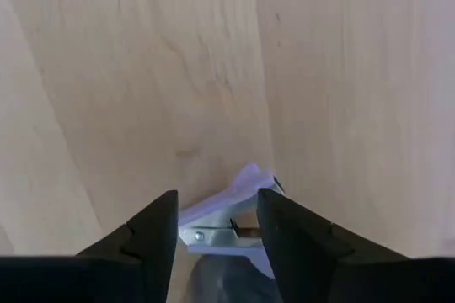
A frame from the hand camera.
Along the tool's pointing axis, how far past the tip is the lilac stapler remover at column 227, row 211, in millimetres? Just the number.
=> 8
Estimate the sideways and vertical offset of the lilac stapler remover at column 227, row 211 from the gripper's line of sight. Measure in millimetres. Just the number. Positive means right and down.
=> [6, 11]
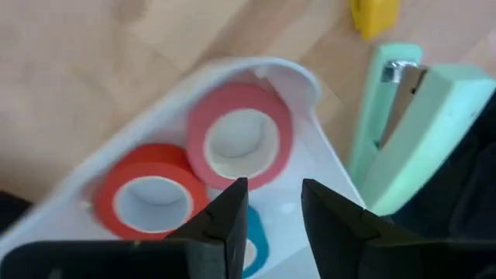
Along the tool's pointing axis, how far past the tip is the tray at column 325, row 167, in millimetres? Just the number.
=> 68
